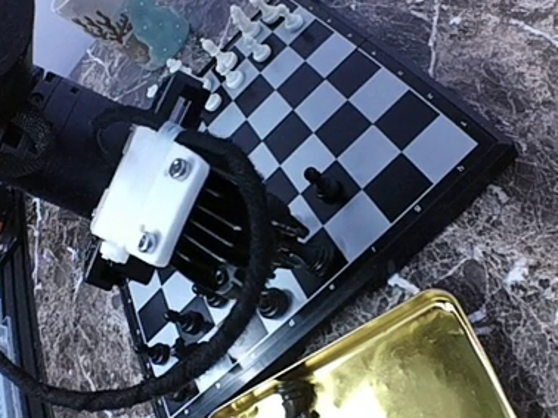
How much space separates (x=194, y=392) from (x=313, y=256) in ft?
0.392

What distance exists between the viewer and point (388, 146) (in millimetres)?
291

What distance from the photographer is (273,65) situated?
392 mm

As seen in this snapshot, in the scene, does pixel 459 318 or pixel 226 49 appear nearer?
pixel 459 318

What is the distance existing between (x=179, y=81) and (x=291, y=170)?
137 millimetres

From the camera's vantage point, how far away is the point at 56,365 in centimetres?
44.6

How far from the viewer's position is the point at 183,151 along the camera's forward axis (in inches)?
6.22

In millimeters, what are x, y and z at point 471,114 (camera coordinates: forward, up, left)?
(265, 53, -107)

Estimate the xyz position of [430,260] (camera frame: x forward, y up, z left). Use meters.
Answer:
(0.264, -0.028, -0.082)

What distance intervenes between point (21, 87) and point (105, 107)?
0.049 metres

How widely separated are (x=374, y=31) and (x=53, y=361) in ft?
1.375

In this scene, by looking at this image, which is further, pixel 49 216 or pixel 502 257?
pixel 49 216

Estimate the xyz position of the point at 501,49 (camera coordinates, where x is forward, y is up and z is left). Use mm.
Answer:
(288, 101, -140)

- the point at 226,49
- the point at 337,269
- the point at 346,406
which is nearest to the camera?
the point at 346,406

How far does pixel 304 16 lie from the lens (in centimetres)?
39.6

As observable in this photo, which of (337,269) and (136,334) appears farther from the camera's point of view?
(136,334)

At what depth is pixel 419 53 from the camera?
327 mm

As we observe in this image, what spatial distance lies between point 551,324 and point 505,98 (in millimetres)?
134

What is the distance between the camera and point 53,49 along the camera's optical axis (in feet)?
2.508

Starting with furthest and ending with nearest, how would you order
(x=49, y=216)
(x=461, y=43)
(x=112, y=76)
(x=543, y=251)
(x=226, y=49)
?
(x=112, y=76) → (x=49, y=216) → (x=226, y=49) → (x=461, y=43) → (x=543, y=251)

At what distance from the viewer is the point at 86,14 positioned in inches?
18.31

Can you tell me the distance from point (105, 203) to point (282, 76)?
0.777 feet

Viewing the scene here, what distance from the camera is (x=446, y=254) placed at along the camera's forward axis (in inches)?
10.24
